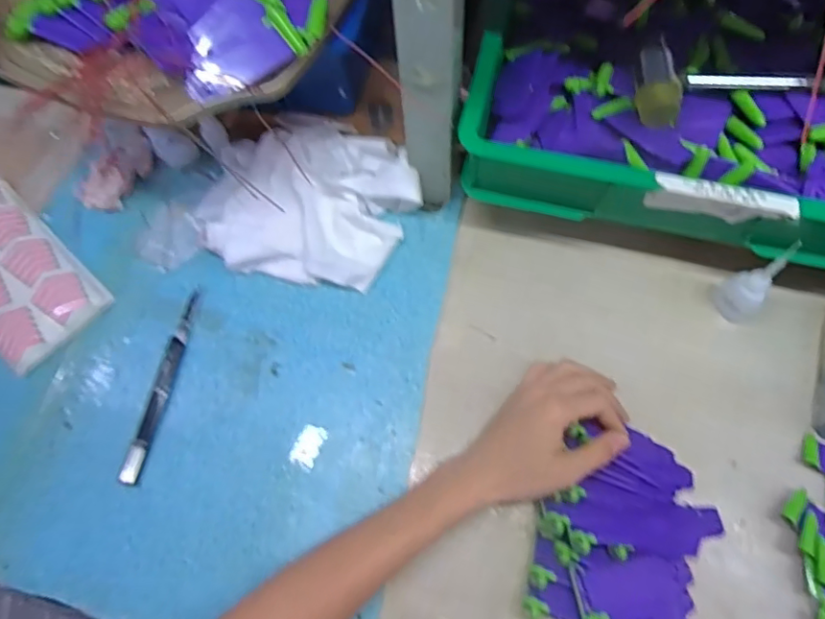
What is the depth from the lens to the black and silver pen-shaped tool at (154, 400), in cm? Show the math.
Edges: (198, 291), (126, 485)
Actual size parallel to the image plane ≈ 18.3 cm
Size in pixels = √((198 - 126)² + (485 - 291)²) = 207 px
Focal length ≈ 560 px
Distance = focal length × actual size / size in pixels = 560 × 18.3 / 207 = 49.5 cm
